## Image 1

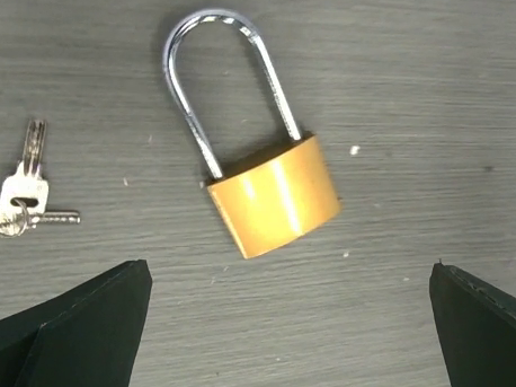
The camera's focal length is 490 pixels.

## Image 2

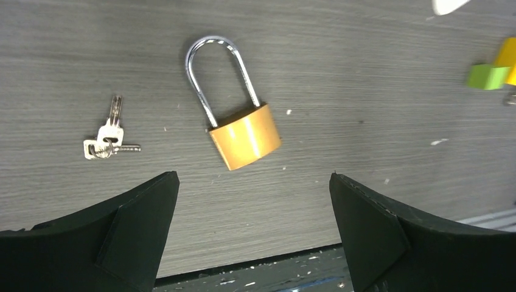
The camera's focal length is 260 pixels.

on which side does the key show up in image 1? Left.
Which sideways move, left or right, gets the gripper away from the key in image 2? Right.
